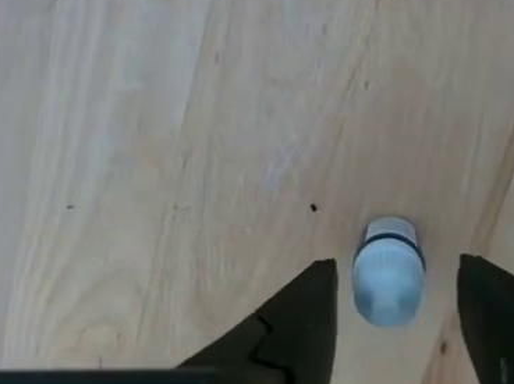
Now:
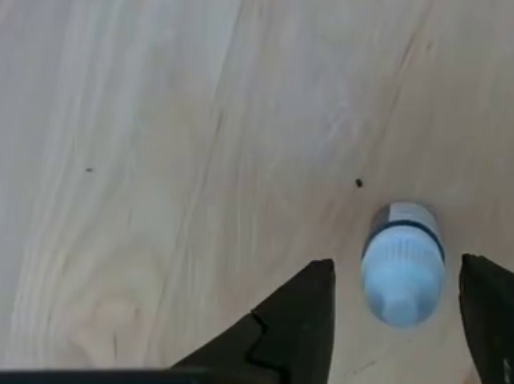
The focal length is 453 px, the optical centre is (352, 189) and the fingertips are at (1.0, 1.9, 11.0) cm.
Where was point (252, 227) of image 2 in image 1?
[220, 252]
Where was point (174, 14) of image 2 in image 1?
[140, 66]
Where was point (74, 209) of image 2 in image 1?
[57, 243]
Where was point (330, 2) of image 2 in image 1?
[277, 49]
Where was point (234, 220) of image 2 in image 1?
[203, 247]
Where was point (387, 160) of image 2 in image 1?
[337, 185]
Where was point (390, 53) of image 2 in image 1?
[333, 91]
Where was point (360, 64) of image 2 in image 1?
[306, 102]
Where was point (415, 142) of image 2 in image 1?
[361, 168]
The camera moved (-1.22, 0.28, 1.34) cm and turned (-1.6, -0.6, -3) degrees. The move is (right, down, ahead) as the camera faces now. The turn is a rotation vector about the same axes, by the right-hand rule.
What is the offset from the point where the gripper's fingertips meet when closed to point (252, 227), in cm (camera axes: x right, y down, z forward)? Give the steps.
In image 1: (220, 252)
Lens distortion: small
With the camera's turn undone = (220, 252) rotated by (1.6, 0.6, 3) degrees = (223, 232)
Disparity in x = 223 - 252 = -29 px
Pixels from centre = 223 - 352 = -129 px
Depth = (focal length * move right - pixels from centre * move ahead) / disparity = (453 * (-1.22) - (-129) * 1.34) / (-29) = (-552.66 - (-172.86)) / (-29) = -379.8 / (-29) = 13.1 cm
Right of the camera = (x - centre x) * depth / focal length = (252 - 352) * 13.1 / 453 = -2.9 cm
Down from the camera = (y - centre y) * depth / focal length = (227 - 189) * 13.1 / 453 = 1.1 cm
From the fingertips = (right, down, depth) - fingertips = (-2.9, 1.1, 13.1) - (1.0, 1.9, 11.0) = (-3.9, -0.8, 2.1) cm
Would the fingertips close on that exact spot? no
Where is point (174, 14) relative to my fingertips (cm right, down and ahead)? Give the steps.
In image 1: (140, 66)
Lens distortion: small
With the camera's turn undone = (140, 66) rotated by (1.6, 0.6, 3) degrees = (151, 42)
Disparity in y = 42 - 14 = 28 px
Pixels from centre = 42 - 189 = -147 px
Depth = (focal length * move down - pixels from centre * move ahead) / disparity = (453 * 0.28 - (-147) * 1.34) / 28 = (126.84 - (-196.98)) / 28 = 323.82 / 28 = 11.6 cm
Right of the camera = (x - centre x) * depth / focal length = (174 - 352) * 11.6 / 453 = -4.6 cm
Down from the camera = (y - centre y) * depth / focal length = (14 - 189) * 11.6 / 453 = -4.5 cm
From the fingertips = (right, down, depth) - fingertips = (-4.6, -4.5, 11.6) - (1.0, 1.9, 11.0) = (-5.6, -6.4, 0.6) cm
Would the fingertips close on that exact spot? no
